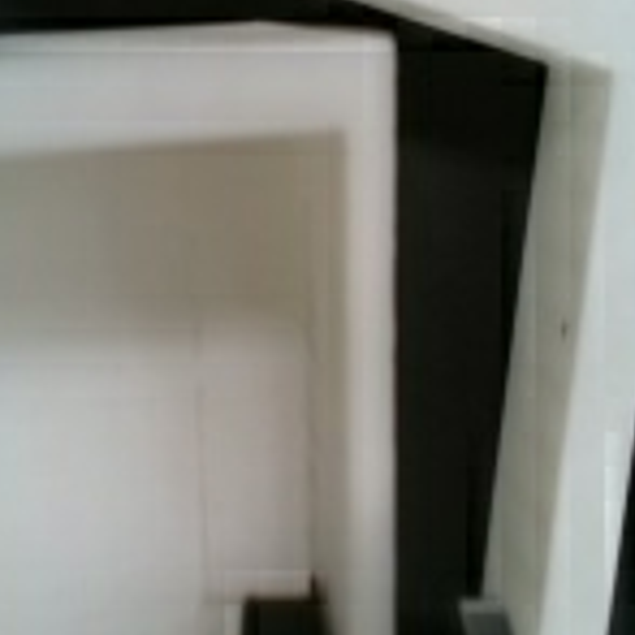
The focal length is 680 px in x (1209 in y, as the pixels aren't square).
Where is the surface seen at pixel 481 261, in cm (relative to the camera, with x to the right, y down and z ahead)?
(4.7, -0.9, 19.8)

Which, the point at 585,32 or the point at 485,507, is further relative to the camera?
the point at 485,507

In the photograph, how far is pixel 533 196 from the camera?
0.20m

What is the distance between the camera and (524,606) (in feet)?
0.64

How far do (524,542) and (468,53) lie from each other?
0.260ft

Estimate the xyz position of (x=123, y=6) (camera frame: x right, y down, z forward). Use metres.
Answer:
(-0.048, -0.044, 0.168)

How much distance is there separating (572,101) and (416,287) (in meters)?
0.05

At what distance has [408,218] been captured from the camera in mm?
191

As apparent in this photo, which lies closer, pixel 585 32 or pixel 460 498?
pixel 585 32

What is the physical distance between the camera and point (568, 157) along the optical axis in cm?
18.7

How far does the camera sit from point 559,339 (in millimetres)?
187

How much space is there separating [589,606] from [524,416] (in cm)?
3.3

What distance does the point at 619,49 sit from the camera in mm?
171

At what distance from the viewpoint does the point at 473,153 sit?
0.19 m

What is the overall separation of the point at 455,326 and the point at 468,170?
1.00 inches

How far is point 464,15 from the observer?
0.16 metres

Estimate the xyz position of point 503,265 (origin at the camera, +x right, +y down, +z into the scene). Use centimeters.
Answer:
(5.4, -0.9, 20.0)

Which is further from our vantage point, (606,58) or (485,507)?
(485,507)

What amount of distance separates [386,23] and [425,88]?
0.01m

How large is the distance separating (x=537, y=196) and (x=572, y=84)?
2.1 centimetres

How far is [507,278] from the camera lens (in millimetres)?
201
